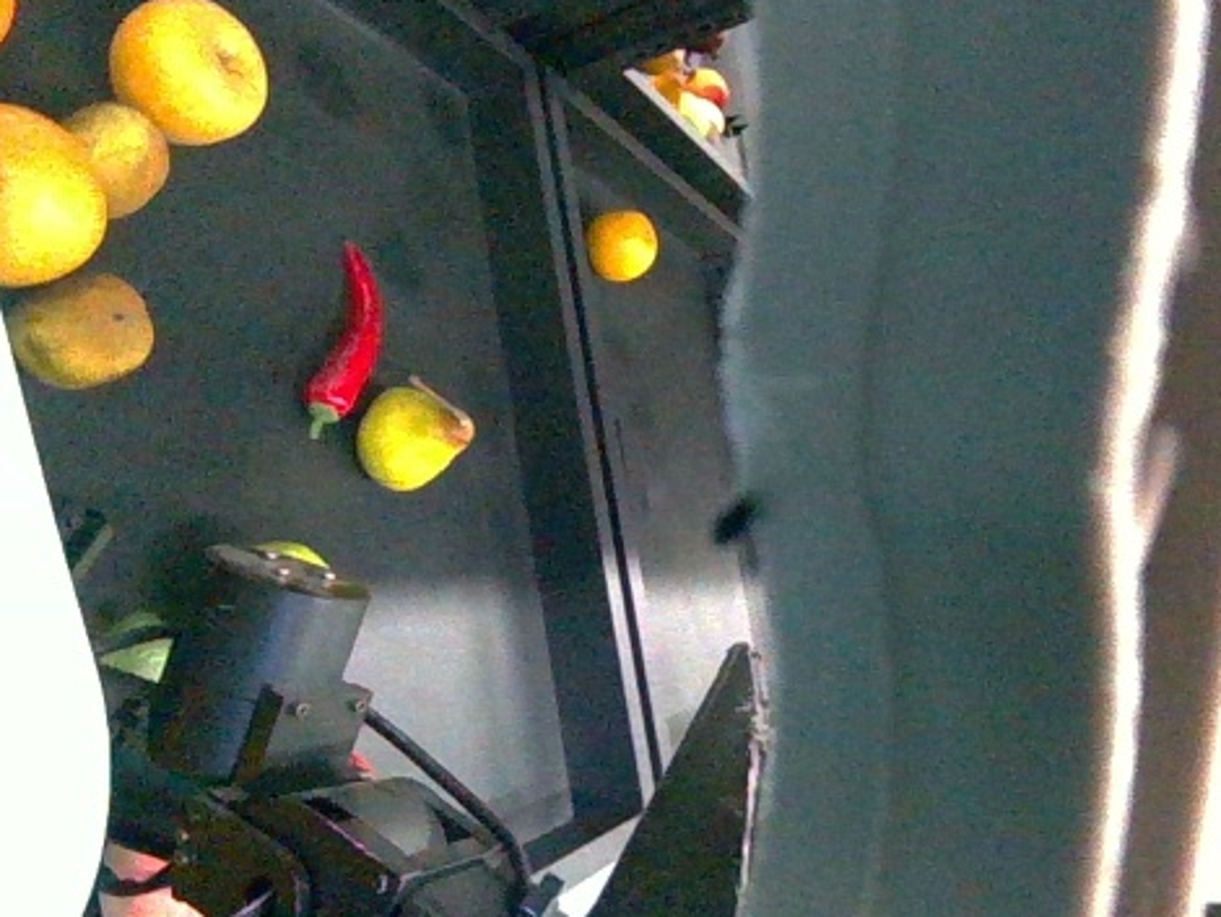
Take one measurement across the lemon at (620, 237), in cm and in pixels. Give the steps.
Actual size ≈ 7.3 cm
Edges: (614, 211), (631, 279)
Apparent size = √((631 - 614)² + (279 - 211)²) = 70 px
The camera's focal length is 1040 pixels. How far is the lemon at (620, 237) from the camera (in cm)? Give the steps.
Distance from the camera = focal length · actual size / apparent size = 1040 · 7.3 / 70 = 108.5 cm
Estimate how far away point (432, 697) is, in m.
0.714
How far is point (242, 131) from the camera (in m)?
0.606
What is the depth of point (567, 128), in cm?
103.1
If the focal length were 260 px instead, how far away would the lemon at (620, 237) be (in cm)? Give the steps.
Distance from the camera = focal length · actual size / apparent size = 260 · 7.3 / 70 = 27.1 cm
